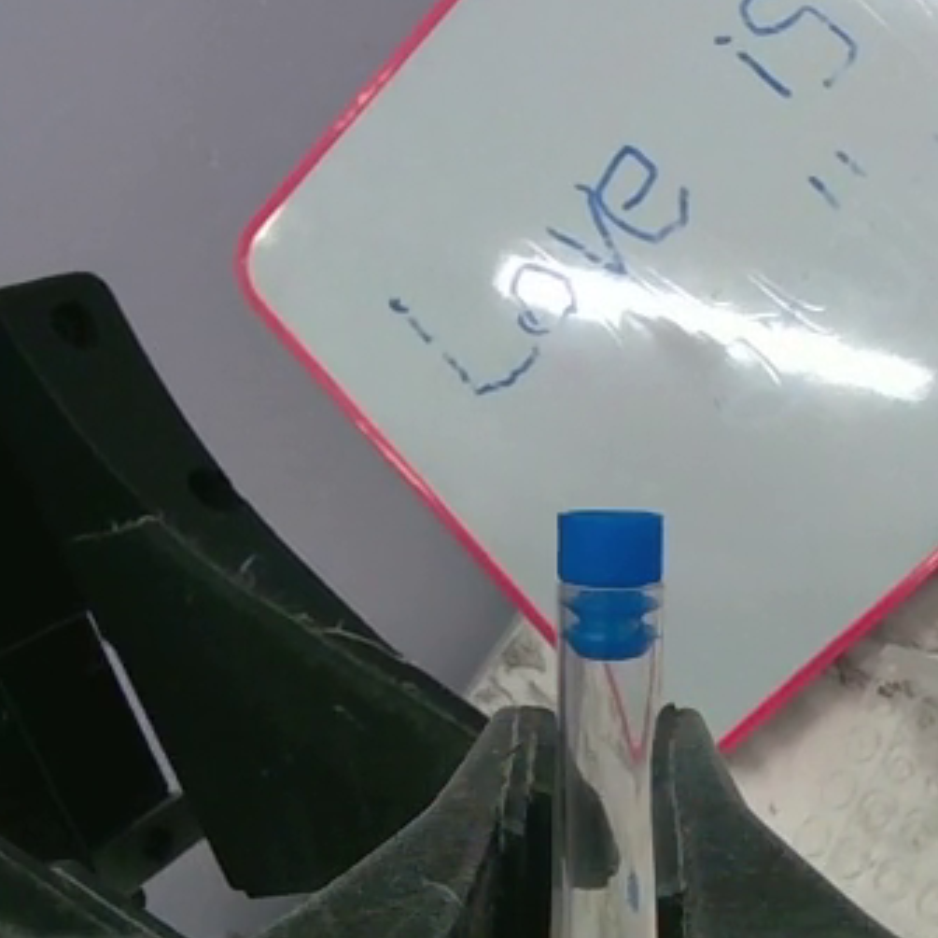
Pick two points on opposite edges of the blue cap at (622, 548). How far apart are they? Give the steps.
Real size ≈ 1.2 cm
Edges: (558, 548), (662, 548)
Apparent size = 662 − 558 = 104 px
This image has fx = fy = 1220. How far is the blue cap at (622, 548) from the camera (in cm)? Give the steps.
Distance = focal length × real size / apparent size = 1220 × 1.2 / 104 = 14.1 cm
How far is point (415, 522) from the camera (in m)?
0.66
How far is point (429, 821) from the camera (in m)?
0.10
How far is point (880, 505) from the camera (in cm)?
46.8
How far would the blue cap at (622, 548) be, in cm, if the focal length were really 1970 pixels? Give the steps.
Distance = focal length × real size / apparent size = 1970 × 1.2 / 104 = 22.7 cm
